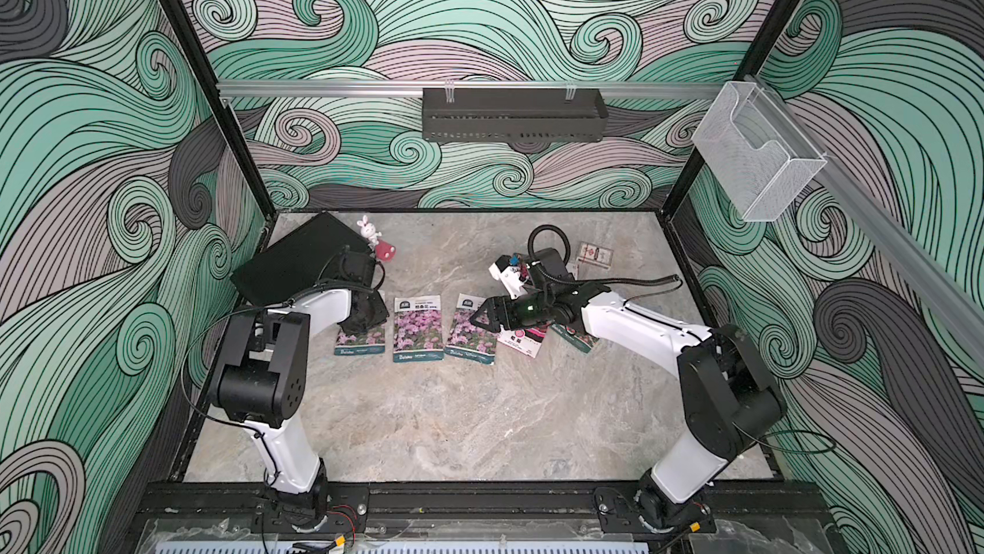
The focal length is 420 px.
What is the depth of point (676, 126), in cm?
106.7
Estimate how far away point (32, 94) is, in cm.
56.7
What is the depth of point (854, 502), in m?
0.709
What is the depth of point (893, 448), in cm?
64.7
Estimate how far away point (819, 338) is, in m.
0.781
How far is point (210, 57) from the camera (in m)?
0.927
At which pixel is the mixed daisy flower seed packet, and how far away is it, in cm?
(582, 342), 95.8 cm
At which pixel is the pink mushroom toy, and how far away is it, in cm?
(386, 251), 111.7 cm
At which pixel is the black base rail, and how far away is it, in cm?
(161, 509), 75.5 cm
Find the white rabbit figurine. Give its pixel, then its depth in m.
(368, 230), 1.088 m
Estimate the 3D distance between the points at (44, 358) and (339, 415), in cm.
47.5
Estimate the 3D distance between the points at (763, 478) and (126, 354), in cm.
118.1
